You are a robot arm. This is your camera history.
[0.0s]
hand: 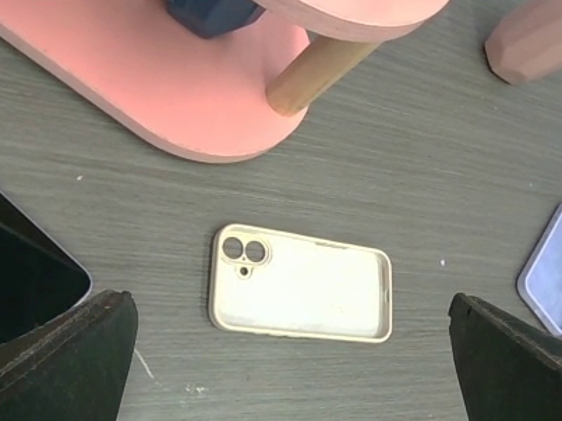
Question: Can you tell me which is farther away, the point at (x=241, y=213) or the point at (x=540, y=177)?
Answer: point at (x=540, y=177)

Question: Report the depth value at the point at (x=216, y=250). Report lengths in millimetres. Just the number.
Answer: 381

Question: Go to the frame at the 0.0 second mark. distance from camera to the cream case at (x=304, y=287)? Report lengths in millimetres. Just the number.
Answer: 412

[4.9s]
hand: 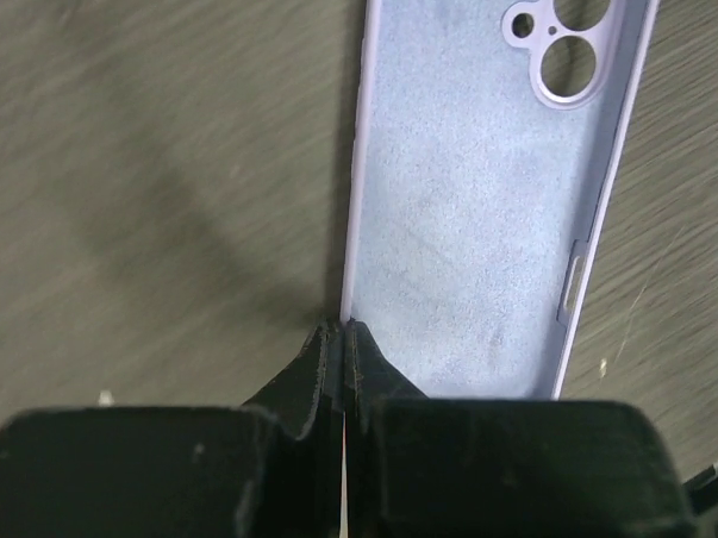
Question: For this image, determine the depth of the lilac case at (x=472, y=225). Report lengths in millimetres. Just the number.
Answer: 154

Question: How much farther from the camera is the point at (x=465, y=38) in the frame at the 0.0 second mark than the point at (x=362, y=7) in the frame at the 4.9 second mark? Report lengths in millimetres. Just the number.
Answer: 467

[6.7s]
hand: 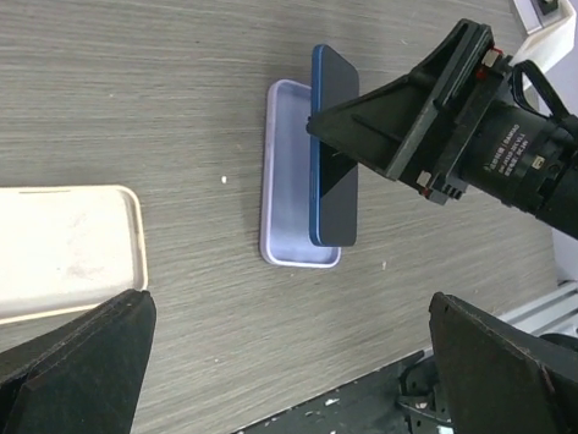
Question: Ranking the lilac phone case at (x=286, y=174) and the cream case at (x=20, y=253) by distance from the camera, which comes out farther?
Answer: lilac phone case

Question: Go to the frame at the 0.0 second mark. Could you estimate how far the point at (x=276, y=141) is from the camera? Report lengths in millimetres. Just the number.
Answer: 405

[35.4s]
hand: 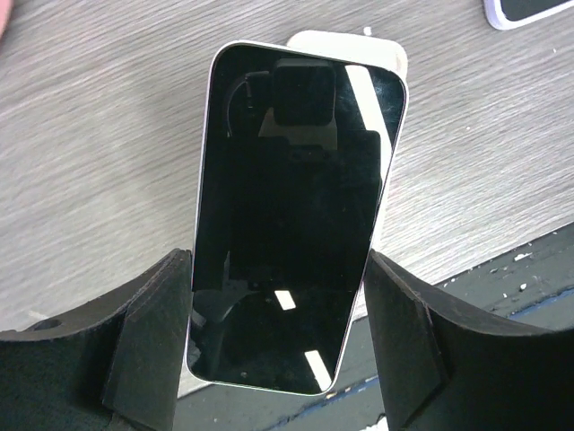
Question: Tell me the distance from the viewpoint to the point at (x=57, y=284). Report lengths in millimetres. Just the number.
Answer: 228

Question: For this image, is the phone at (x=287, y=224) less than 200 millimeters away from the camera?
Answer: Yes.

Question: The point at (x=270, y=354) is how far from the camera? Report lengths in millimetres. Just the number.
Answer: 155

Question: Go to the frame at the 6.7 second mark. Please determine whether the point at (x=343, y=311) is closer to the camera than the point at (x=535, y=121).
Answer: No.

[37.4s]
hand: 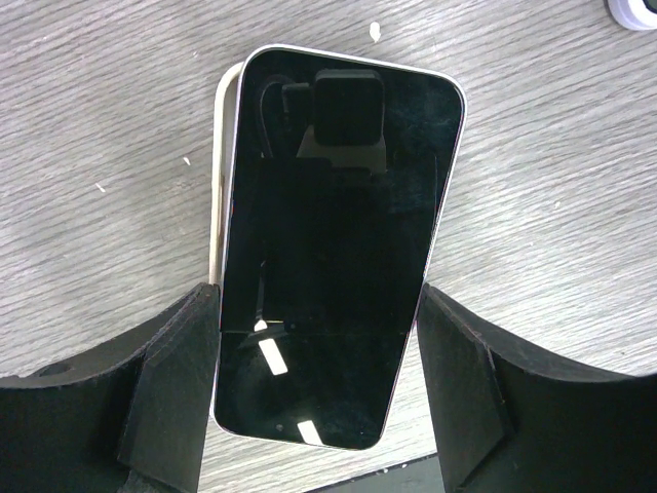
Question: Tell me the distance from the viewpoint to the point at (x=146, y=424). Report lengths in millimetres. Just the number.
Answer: 82

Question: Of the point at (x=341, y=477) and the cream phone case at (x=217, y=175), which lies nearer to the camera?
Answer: cream phone case at (x=217, y=175)

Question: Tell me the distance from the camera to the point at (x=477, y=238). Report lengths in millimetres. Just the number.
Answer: 162

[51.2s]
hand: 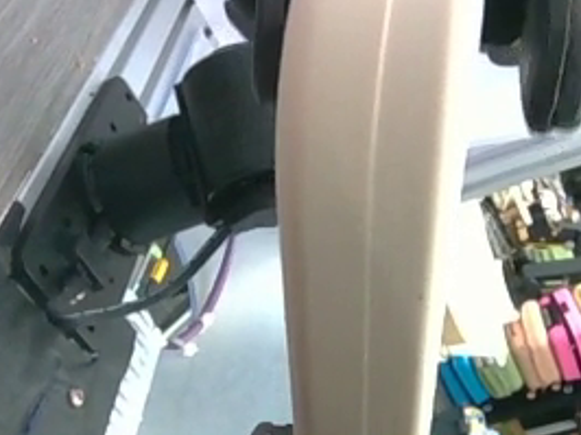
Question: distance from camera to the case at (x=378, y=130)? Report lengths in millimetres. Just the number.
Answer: 56

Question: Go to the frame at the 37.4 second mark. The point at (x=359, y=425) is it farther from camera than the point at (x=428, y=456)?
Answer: No.

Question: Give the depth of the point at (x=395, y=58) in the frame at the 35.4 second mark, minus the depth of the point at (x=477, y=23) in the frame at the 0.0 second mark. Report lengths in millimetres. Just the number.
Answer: -392

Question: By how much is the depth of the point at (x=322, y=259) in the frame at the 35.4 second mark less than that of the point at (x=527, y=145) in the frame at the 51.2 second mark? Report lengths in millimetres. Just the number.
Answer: 597

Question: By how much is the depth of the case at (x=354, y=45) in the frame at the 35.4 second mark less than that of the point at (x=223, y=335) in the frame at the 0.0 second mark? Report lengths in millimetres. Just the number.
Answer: 159

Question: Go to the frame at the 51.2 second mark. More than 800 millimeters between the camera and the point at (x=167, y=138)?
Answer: No.

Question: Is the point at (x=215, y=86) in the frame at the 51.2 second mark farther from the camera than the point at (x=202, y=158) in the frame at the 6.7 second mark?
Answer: Yes.

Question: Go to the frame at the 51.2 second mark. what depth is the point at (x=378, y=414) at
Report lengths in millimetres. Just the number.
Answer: 71

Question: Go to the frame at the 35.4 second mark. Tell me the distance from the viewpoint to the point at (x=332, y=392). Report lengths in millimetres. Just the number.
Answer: 288

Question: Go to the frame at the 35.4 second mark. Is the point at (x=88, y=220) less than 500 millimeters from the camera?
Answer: Yes.

